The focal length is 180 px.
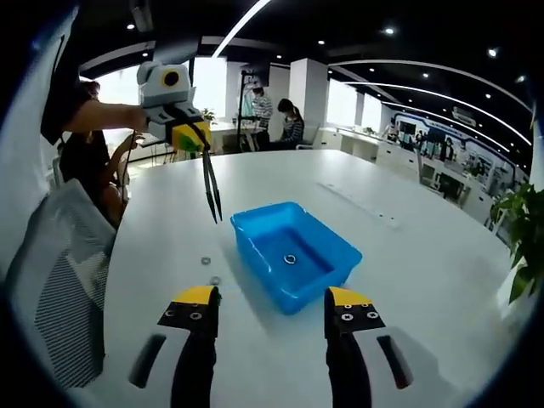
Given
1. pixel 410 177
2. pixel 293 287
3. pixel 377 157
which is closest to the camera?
pixel 293 287

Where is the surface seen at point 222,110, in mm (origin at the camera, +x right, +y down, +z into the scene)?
(-1155, -2259, 3568)

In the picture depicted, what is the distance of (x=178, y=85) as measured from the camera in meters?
0.19

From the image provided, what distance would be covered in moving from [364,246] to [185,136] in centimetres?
33.9

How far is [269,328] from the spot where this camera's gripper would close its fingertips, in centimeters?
8.8

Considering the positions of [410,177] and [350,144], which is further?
[350,144]

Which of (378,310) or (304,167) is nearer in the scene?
(378,310)

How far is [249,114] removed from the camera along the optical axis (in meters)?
1.82

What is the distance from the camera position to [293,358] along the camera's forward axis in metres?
0.14

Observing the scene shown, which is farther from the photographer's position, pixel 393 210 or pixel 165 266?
pixel 393 210

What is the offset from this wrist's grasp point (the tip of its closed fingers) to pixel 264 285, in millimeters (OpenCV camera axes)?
(-15, 40, 98)

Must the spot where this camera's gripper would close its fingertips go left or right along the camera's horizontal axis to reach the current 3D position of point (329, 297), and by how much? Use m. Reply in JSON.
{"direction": "right", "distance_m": 0.030}

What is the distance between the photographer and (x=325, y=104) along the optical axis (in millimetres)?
3893

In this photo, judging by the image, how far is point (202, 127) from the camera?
195 millimetres

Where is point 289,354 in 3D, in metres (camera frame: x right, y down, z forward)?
(0.018, 0.154, 0.144)

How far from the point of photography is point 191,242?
0.950ft

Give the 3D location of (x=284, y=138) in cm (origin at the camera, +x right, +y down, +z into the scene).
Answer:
(16.0, -97.3, 234.9)

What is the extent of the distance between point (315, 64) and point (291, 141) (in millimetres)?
2872

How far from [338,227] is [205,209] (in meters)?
0.29

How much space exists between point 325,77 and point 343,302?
16.322 feet

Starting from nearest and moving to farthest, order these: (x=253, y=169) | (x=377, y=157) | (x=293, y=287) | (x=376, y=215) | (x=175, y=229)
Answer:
(x=293, y=287), (x=175, y=229), (x=376, y=215), (x=253, y=169), (x=377, y=157)

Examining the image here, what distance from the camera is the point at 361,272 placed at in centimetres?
25.0

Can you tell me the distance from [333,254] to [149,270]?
28.6 cm

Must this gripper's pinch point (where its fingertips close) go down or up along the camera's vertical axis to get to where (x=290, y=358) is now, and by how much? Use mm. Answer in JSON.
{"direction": "down", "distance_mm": 94}

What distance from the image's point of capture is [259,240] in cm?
30.6

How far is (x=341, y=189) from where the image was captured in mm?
533

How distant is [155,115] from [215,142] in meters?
3.04
